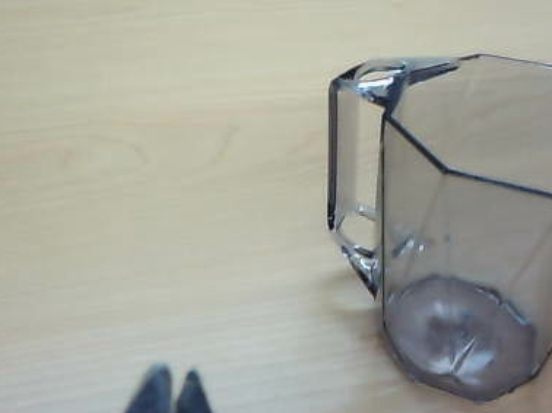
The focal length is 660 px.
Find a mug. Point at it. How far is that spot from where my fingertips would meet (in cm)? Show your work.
Where the fingertips would meet: pixel (175, 395), depth: about 9.5 cm
Mug: pixel (472, 222), depth: about 19.0 cm
Forward = object depth - fingertip depth = 19.0 - 9.5 = 9.5 cm
Right of the fingertips: about 7.6 cm
Down from the fingertips: about -1.1 cm
Total distance = sqrt(forward^2 + right^2 + down^2) = sqrt(9.5^2 + 7.6^2 + (-1.1)^2) = 12.2 cm
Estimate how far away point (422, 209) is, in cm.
19.9
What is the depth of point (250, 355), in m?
0.26
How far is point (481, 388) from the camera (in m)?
0.23
